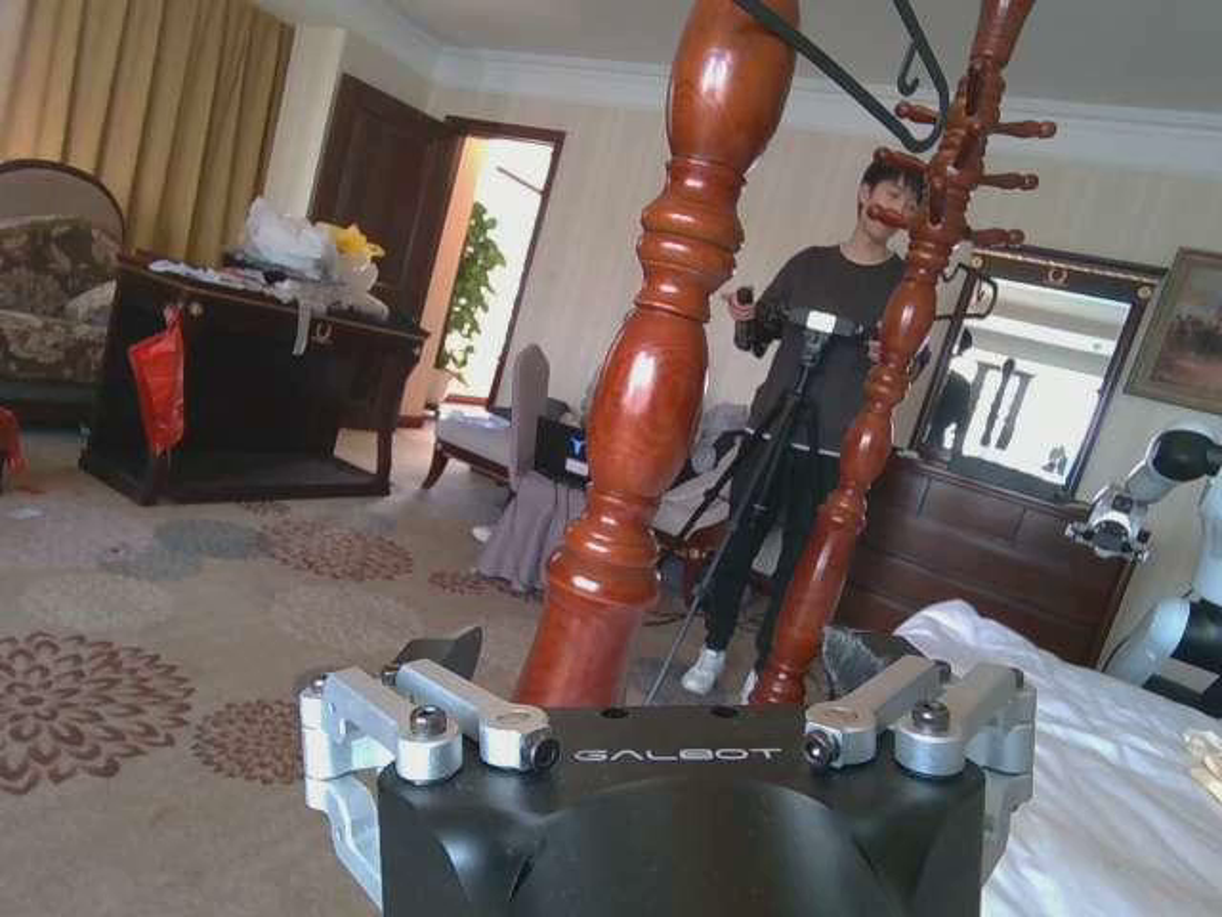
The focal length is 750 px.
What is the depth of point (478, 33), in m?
4.36
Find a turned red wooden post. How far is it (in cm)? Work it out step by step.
Position in the image: (732, 71)
Opposite edges: (611, 347), (706, 371)
Span in the image = sqrt((706 - 611)**2 + (371 - 347)**2) = 98 px
Actual span ~ 6.9 cm
Distance = focal length * actual span / span in the image = 750 * 6.9 / 98 = 52.8 cm
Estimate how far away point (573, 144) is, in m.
4.38
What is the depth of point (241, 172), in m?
4.70
